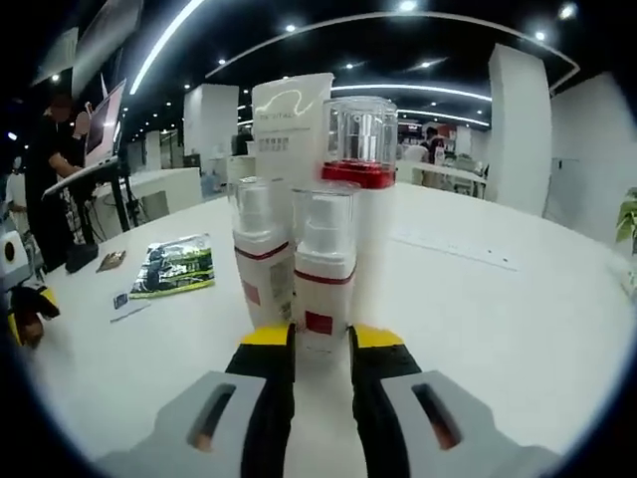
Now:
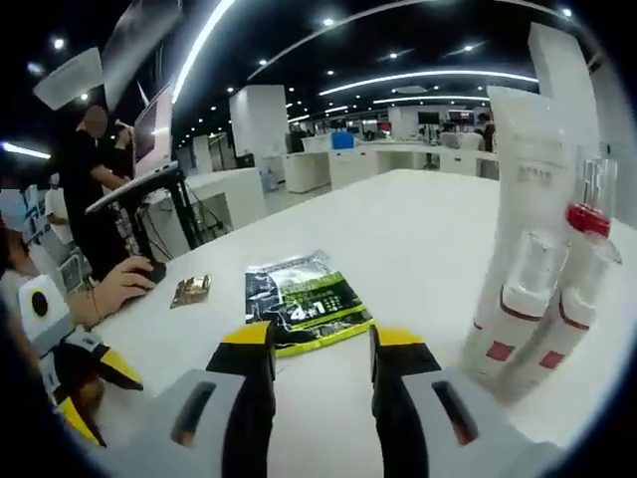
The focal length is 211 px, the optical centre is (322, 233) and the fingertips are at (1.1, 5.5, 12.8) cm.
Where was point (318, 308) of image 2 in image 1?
[183, 269]
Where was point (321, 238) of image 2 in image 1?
[213, 225]
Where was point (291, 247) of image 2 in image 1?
[189, 232]
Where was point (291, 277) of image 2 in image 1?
[176, 250]
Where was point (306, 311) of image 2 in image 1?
[174, 271]
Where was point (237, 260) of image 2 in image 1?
[149, 241]
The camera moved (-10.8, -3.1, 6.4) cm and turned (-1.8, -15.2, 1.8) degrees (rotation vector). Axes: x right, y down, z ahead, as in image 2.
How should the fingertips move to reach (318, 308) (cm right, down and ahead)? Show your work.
In image 1: (183, 269)
Lens distortion: too large to triangulate
Depth ≈ 20.1 cm
Right of the camera ≈ -0.4 cm
Down from the camera ≈ 7.5 cm
From the fingertips = (right, down, depth) − fingertips = (-0.4, 7.5, 20.1) − (1.1, 5.5, 12.8) = (-1.5, 2.0, 7.3) cm
If I closed now, would that point be between the fingertips? no
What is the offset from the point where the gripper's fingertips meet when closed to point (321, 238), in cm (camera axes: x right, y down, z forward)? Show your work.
In image 1: (213, 225)
Lens distortion: too large to triangulate
Depth ≈ 34.8 cm
Right of the camera = (x − centre x) × depth / focal length = (321 − 322) × 34.8 / 211 = -0.2 cm
Down from the camera = (y − centre y) × depth / focal length = (238 − 233) × 34.8 / 211 = 0.8 cm
From the fingertips = (right, down, depth) − fingertips = (-0.2, 0.8, 34.8) − (1.1, 5.5, 12.8) = (-1.3, -4.7, 22.0) cm
If I closed now, would that point be between the fingertips? no
